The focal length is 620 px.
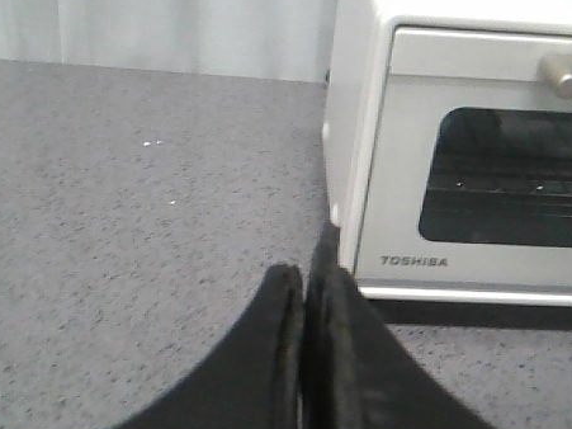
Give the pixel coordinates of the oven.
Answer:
(516, 136)

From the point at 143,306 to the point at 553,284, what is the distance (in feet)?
0.85

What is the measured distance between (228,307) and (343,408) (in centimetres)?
34.0

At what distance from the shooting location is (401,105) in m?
0.32

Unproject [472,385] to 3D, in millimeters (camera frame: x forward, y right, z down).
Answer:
(367, 109, 99)

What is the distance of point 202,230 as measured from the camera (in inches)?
18.91

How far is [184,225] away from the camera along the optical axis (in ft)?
1.59

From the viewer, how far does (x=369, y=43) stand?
313 millimetres

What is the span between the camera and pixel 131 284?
42.6cm

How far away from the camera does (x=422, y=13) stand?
0.957 ft

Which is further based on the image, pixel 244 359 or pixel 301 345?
pixel 301 345

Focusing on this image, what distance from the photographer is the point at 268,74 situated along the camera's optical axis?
73.7 cm

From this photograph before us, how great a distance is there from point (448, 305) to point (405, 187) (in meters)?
0.12

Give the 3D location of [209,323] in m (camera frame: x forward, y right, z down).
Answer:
(0.399, -0.047, 0.068)

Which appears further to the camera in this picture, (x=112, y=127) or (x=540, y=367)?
(x=112, y=127)

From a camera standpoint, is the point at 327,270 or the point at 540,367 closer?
the point at 327,270

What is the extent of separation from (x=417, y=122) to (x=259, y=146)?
28.9 cm

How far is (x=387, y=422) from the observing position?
0.07m
